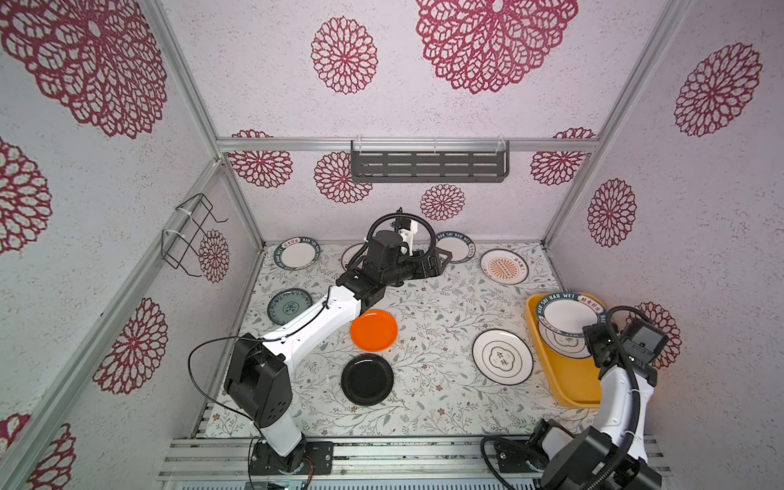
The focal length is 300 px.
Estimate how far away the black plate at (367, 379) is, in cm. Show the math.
Opposite edges: (341, 379), (393, 379)
Actual span: about 14.9 cm
Span in the image = 393 - 341 = 52 px
Depth = focal length * actual span / span in the image = 300 * 14.9 / 52 = 86.0 cm
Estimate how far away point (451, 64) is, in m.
0.803
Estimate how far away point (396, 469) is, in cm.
74.9
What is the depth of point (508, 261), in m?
1.184
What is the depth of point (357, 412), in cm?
83.1
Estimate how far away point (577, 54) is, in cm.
79.0
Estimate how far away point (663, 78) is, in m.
0.769
